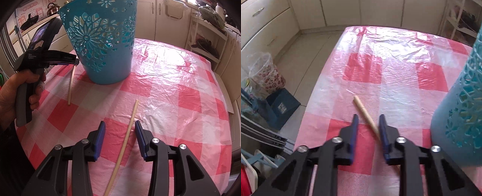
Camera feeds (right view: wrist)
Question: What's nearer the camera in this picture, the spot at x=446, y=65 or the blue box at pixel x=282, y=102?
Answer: the spot at x=446, y=65

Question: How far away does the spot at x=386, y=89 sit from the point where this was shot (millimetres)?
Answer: 155 millimetres

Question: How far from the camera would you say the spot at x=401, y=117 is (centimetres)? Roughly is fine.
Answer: 14 centimetres

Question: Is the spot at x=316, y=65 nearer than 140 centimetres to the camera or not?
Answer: yes

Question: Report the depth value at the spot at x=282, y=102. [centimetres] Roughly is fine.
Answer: 65 centimetres

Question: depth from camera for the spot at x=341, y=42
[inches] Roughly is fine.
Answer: 8 inches

